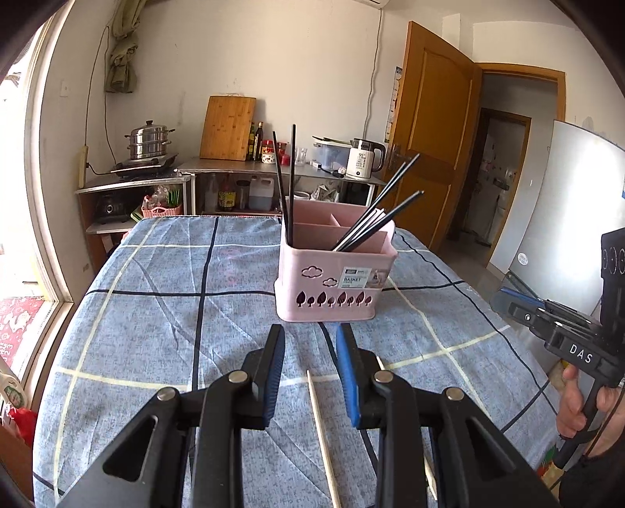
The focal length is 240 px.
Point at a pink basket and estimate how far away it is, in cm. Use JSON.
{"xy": [320, 284], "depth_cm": 29.7}
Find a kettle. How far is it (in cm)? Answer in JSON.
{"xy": [361, 168], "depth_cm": 123.4}
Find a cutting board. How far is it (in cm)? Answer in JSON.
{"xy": [229, 113], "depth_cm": 121.5}
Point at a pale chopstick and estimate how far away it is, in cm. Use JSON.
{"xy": [311, 387], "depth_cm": 23.3}
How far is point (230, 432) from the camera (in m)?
0.053
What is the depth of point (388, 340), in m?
0.308
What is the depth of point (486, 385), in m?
0.240
